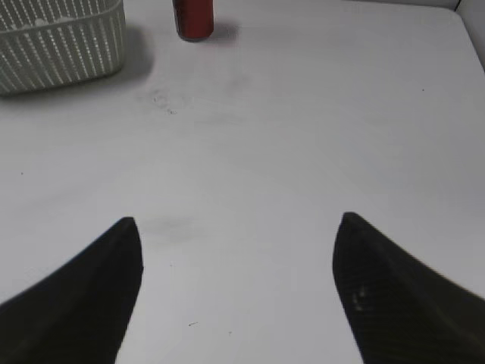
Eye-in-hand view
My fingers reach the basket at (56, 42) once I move twenty centimetres to the left, three centimetres up and thirty-four centimetres forward.
